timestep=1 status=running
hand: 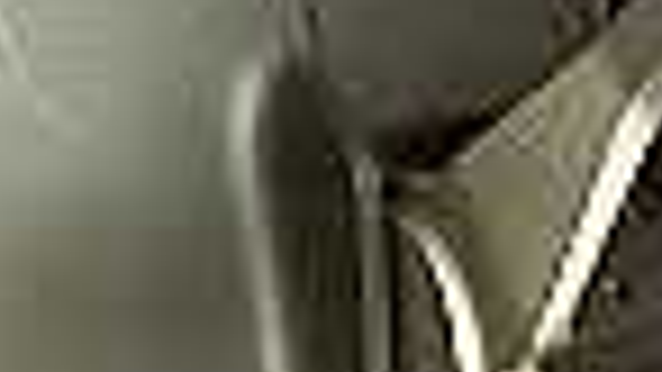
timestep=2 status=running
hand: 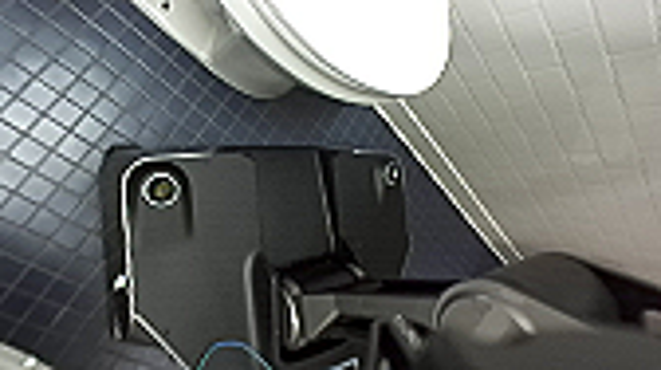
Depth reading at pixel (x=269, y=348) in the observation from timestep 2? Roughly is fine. 645 millimetres or so.
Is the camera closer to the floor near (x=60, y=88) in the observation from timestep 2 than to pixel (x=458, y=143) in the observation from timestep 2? yes
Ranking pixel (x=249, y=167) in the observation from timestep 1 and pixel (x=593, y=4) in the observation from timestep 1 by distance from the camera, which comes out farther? Pixel (x=593, y=4) in the observation from timestep 1, it's more distant.
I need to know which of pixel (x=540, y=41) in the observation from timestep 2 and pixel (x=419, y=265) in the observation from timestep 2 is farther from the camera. Pixel (x=419, y=265) in the observation from timestep 2 is the more distant one.
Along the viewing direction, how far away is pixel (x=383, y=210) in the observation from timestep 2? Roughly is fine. Roughly 869 millimetres.
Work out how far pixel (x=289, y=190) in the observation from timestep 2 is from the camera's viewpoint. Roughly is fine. Close to 756 millimetres.
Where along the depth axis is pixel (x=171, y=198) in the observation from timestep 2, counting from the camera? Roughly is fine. Depth: 576 millimetres.
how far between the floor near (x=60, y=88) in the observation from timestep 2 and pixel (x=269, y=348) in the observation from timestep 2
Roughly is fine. Straight line: 677 millimetres.
